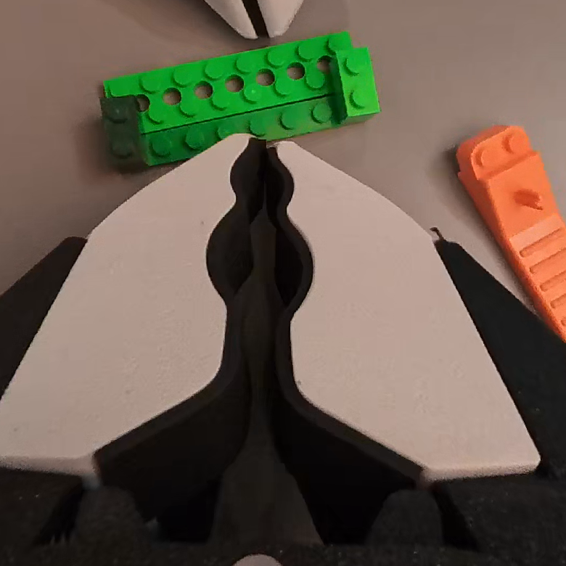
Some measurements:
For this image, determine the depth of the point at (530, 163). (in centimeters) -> 13.6 centimeters.
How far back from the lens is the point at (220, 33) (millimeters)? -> 145 millimeters.
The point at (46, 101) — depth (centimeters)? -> 14.1 centimeters.
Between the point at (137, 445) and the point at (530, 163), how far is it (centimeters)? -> 11.1 centimeters.
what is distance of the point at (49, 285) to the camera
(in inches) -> 3.4 inches.
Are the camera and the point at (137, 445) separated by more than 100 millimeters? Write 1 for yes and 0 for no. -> 0
